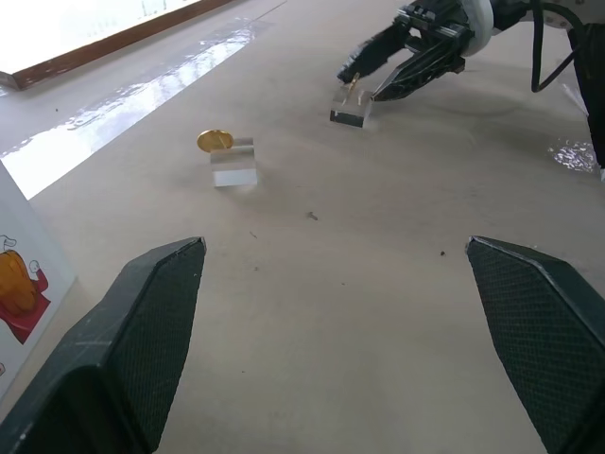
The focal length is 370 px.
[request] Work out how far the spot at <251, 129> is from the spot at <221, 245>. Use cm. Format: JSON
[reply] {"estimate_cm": 12.3}
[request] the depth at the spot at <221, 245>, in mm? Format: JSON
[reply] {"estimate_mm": 200}
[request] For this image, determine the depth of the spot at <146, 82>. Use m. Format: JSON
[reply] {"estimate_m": 0.338}
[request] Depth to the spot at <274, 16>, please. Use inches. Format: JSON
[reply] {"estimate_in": 19.1}
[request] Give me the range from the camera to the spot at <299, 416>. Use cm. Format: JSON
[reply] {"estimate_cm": 13.8}
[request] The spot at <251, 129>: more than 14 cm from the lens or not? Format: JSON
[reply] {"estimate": true}
